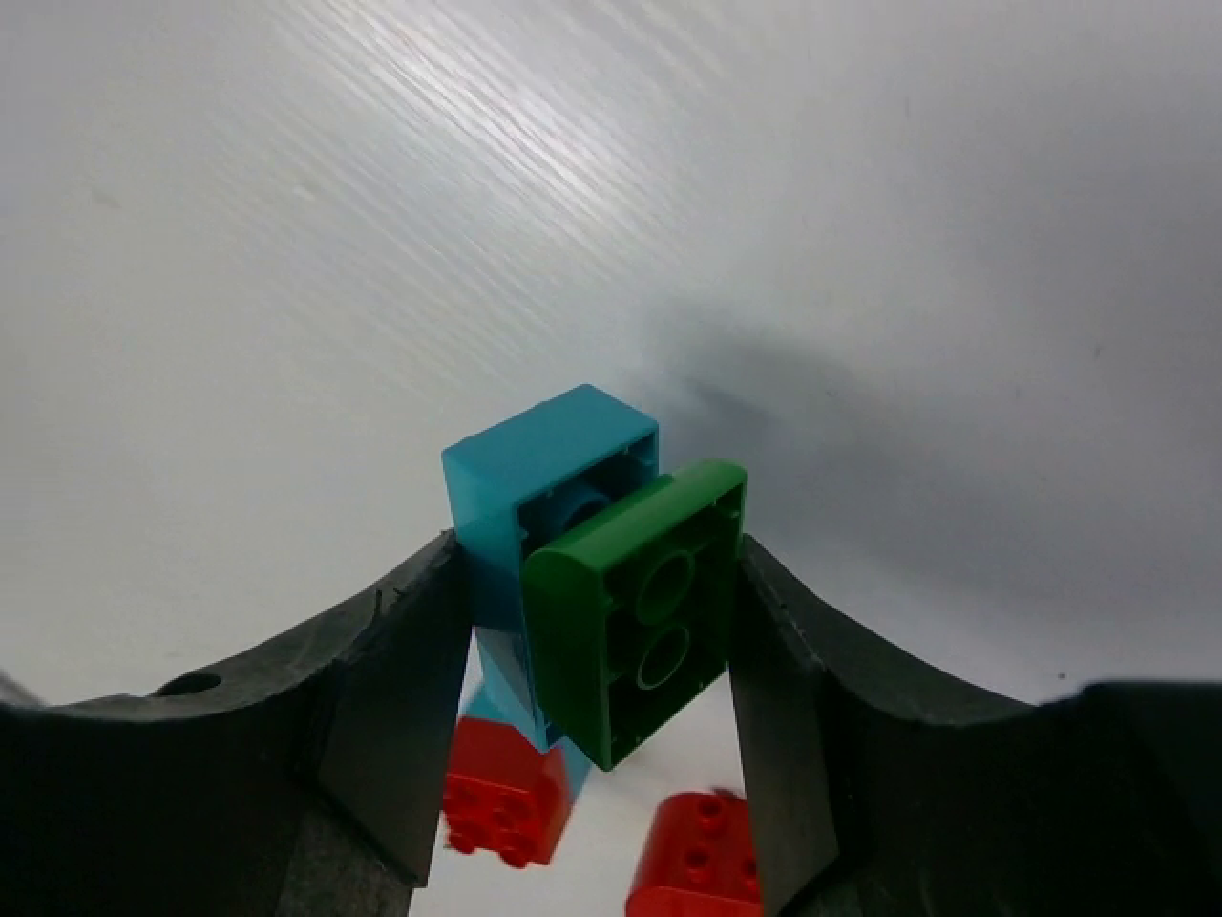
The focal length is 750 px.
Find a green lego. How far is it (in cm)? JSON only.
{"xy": [631, 593], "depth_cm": 11.0}
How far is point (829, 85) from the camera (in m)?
0.127
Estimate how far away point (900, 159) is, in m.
0.129
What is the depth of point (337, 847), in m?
0.080
